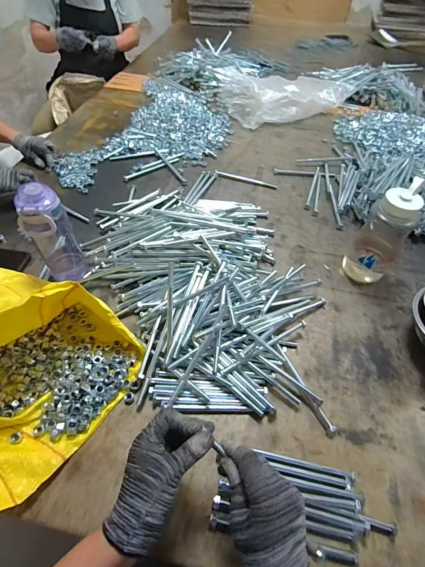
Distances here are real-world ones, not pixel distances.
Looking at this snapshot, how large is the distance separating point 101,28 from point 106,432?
5.791ft

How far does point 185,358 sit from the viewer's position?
552 millimetres

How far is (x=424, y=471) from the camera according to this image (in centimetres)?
46.6

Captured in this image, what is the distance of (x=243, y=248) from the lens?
2.241 ft

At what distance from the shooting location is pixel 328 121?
115.2 cm

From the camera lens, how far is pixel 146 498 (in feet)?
1.018

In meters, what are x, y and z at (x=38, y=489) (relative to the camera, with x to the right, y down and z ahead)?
(-0.244, 0.290, 0.435)

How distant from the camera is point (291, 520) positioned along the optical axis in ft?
0.995

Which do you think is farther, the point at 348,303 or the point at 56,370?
the point at 348,303

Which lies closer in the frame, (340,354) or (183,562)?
(183,562)

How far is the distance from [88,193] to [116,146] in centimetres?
23.5

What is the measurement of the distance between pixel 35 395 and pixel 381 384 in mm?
589

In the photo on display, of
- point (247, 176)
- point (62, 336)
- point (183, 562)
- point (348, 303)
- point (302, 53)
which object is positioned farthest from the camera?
point (302, 53)

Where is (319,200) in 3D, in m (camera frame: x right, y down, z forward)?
(0.298, -0.230, 0.861)

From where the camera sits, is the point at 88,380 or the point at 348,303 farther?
the point at 348,303

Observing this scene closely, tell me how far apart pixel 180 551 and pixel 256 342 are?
30.9 centimetres

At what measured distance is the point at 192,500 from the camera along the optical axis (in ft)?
1.437

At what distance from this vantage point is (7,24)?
1.773 meters

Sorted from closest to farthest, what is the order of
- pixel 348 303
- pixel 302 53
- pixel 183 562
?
pixel 183 562 < pixel 348 303 < pixel 302 53

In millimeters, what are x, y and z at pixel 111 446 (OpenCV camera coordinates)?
(-154, 250, 474)

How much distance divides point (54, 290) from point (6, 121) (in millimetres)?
2169

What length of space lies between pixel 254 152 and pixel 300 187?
23.4cm

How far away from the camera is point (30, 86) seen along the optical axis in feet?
6.640
